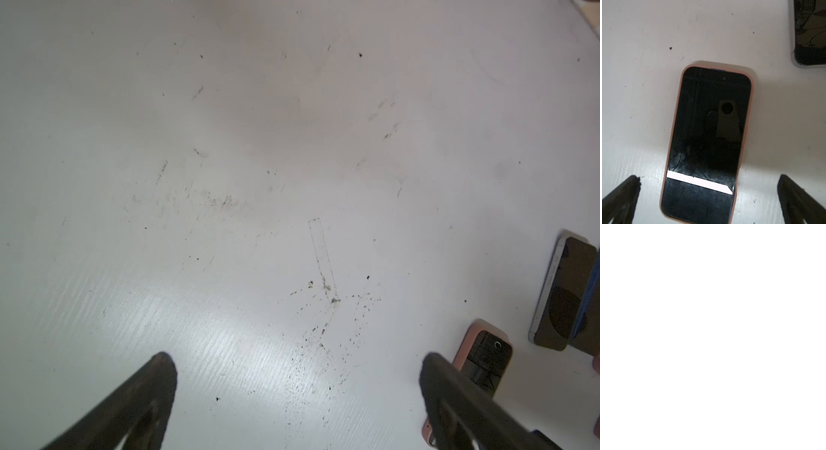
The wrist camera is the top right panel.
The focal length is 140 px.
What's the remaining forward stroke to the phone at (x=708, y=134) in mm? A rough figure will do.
51
